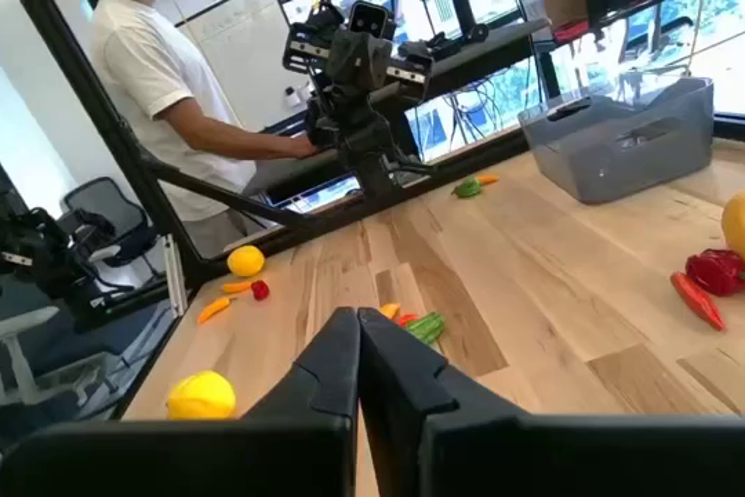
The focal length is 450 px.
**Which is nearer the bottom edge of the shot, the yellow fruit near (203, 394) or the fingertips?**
The yellow fruit near (203, 394).

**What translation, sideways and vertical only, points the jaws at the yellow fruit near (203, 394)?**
Left 11 cm, then down 20 cm.

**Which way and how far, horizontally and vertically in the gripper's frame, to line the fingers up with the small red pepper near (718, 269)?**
Right 26 cm, then down 6 cm.

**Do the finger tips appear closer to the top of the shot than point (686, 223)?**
No.

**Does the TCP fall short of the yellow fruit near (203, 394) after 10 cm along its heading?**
Yes.

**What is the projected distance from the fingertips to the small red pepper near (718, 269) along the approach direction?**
18 cm.

